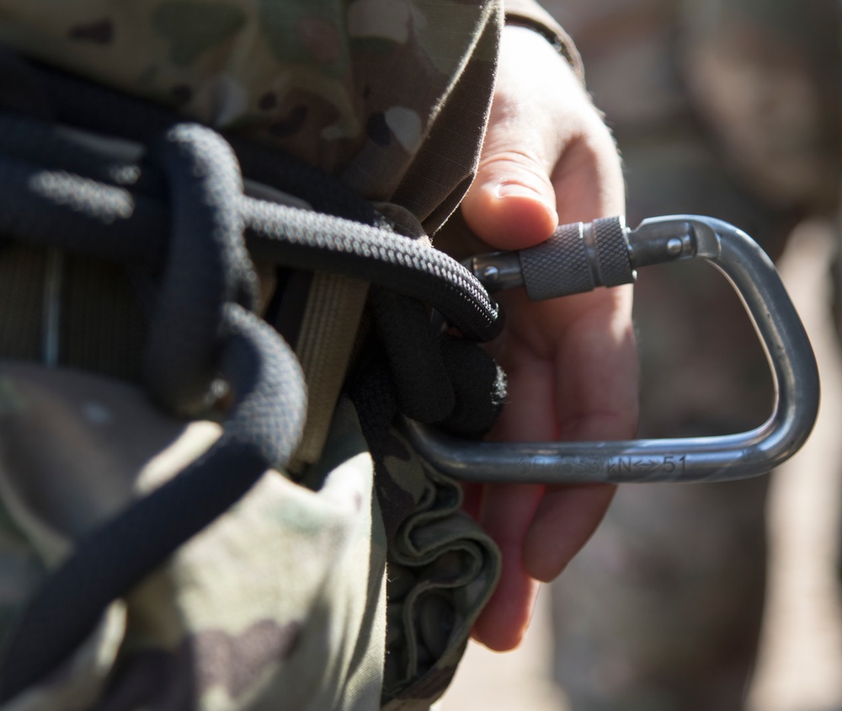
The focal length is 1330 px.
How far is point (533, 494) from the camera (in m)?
0.400
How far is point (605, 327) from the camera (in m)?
0.403
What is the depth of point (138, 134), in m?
0.275
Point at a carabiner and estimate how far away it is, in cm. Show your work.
Pixel: (611, 269)
Edge pixels: (406, 424), (800, 319)
Apparent size = √((800 − 406)² + (424 − 319)²) = 408 px
Real size ≈ 10.6 cm
Depth = focal length × real size / apparent size = 1330 × 10.6 / 408 = 34.6 cm
